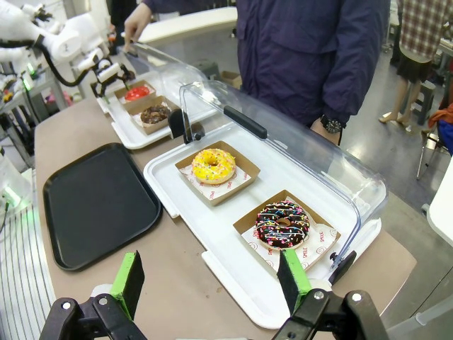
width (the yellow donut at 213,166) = 8.6 cm
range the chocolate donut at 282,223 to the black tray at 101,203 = 38.6 cm
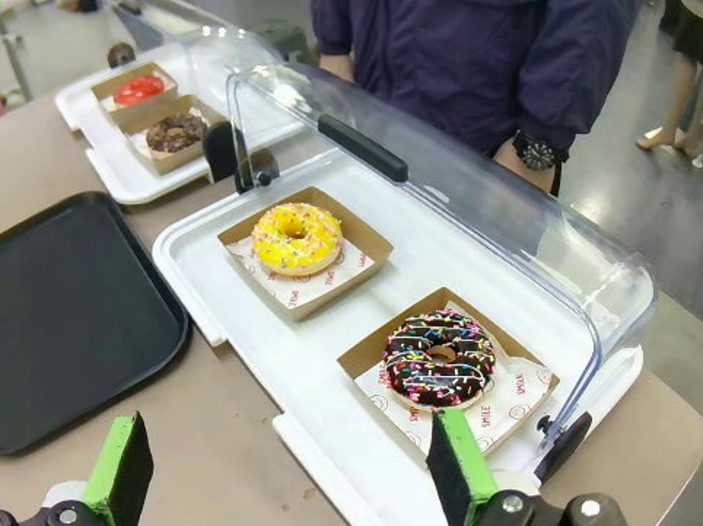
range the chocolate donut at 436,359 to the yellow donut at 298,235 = 19.8 cm
